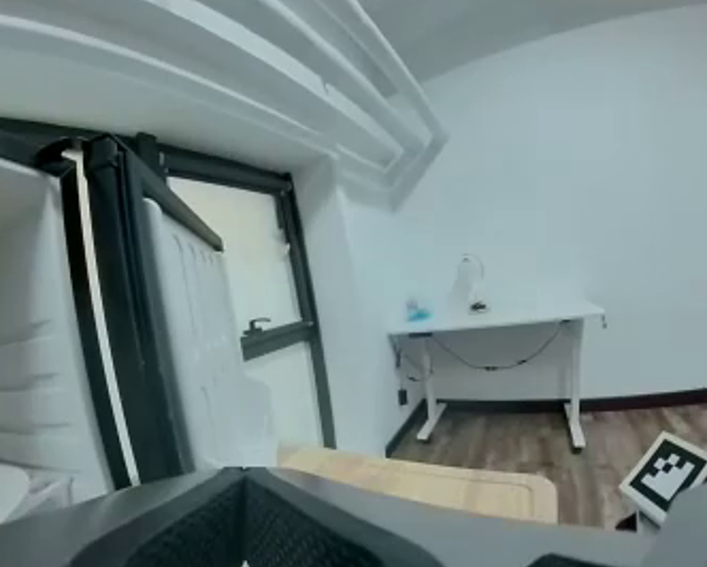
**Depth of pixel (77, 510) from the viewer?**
2.0 inches.

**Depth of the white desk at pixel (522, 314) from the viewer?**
83.0 inches.

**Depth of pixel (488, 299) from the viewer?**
92.5 inches.

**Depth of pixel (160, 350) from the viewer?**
7.8 inches.

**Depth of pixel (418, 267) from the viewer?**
98.7 inches.

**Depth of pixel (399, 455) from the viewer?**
76.1 inches.

